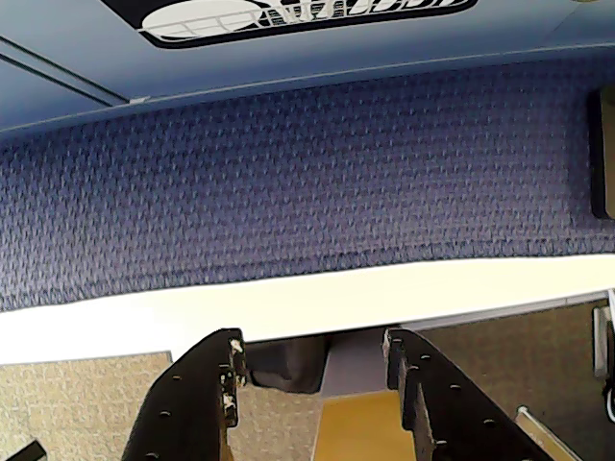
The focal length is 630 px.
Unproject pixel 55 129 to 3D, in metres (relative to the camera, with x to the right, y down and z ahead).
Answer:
(-0.170, -0.061, 0.380)

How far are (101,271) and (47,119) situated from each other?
0.325 feet

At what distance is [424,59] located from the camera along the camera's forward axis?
359 millimetres

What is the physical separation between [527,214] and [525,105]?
0.067 meters

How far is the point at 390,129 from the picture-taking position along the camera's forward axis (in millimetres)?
376

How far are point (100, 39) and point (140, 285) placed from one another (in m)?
0.172

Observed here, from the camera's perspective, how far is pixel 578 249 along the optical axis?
0.389 meters

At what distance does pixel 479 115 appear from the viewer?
376 mm

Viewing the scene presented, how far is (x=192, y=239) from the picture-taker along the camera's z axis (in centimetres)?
38.3

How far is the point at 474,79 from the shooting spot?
0.374 m

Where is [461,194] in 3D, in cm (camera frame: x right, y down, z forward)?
(8.0, -2.0, 38.0)

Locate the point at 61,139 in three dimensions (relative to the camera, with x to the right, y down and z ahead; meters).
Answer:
(-0.166, -0.054, 0.380)

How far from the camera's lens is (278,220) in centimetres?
38.2

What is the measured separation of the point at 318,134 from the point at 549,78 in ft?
0.472

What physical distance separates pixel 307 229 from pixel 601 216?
0.181 m

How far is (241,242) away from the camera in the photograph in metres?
0.383

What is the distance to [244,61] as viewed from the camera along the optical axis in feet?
1.066
